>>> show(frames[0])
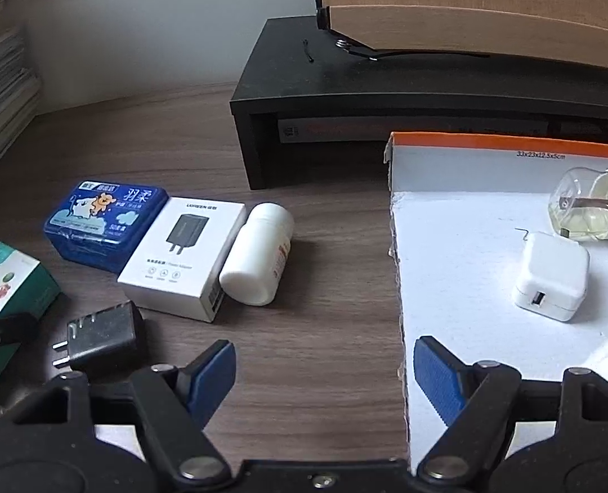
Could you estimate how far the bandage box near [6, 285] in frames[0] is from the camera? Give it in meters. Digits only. 0.225
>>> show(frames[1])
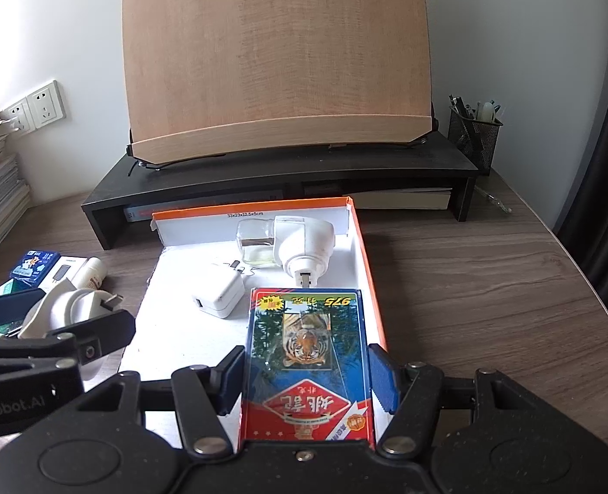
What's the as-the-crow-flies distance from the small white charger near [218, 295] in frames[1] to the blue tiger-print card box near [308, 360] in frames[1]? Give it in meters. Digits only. 0.160
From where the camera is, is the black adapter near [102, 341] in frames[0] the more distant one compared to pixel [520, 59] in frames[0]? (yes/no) No
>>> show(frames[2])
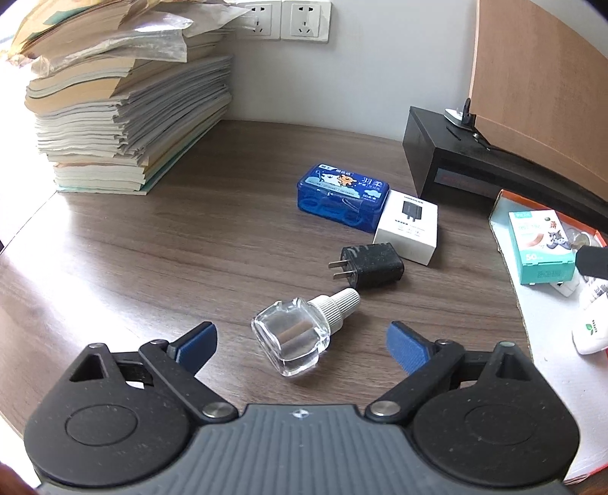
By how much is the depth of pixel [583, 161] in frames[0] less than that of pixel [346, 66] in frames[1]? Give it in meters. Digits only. 0.090
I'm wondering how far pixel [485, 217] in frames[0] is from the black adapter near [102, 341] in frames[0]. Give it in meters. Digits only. 0.250
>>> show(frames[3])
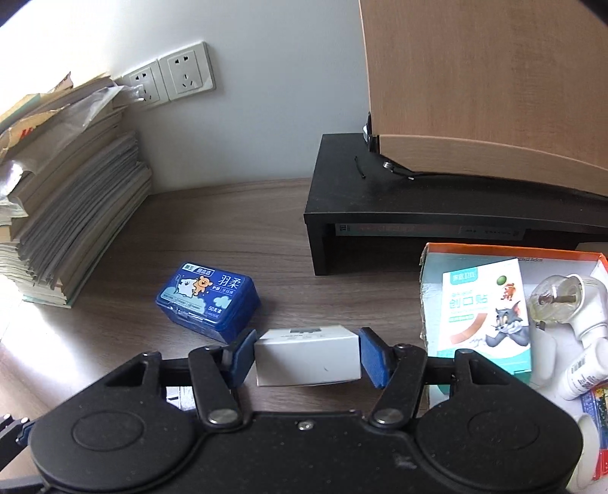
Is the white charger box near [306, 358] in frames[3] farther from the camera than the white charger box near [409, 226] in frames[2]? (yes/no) No
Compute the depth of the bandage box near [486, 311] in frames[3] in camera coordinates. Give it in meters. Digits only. 0.171
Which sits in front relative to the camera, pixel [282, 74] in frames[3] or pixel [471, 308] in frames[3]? pixel [471, 308] in frames[3]
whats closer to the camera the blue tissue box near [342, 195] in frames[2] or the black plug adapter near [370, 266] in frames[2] black plug adapter
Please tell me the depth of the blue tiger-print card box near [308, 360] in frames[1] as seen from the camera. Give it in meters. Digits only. 0.128
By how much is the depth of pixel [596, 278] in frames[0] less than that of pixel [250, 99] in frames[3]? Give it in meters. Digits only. 0.139
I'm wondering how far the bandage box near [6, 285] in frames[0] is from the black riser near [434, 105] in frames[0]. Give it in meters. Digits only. 0.305
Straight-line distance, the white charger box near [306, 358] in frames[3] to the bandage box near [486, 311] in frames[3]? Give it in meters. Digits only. 0.137
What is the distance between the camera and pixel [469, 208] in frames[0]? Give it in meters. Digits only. 0.273
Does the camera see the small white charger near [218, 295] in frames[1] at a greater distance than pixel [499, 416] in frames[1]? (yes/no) Yes
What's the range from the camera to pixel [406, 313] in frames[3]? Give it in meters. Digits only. 0.236
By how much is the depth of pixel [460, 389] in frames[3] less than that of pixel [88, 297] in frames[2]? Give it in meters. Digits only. 0.140
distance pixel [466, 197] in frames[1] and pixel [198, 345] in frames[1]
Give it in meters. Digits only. 0.341
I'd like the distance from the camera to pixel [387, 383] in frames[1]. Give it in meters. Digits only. 0.098
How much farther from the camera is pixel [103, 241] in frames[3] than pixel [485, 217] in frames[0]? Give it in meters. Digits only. 0.101
